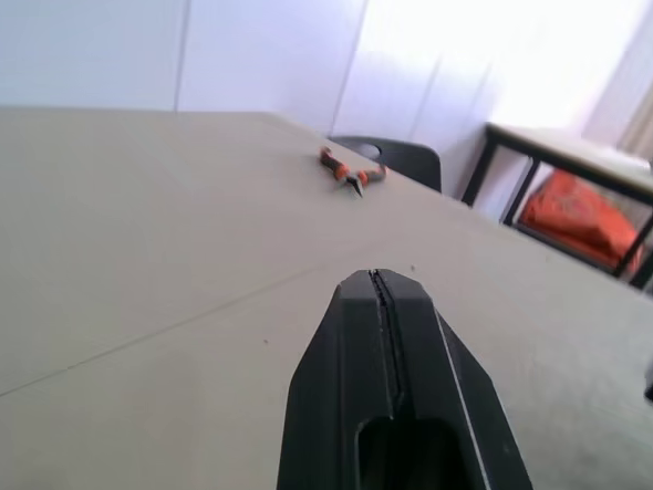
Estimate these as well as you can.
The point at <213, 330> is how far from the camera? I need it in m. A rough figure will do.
0.25 m

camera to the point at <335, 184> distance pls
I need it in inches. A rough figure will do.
21 in

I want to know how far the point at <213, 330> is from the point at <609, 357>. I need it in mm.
315 mm

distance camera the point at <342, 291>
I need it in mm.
81 mm

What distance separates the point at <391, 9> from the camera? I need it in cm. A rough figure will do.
84 cm

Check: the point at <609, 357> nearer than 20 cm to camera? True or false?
false

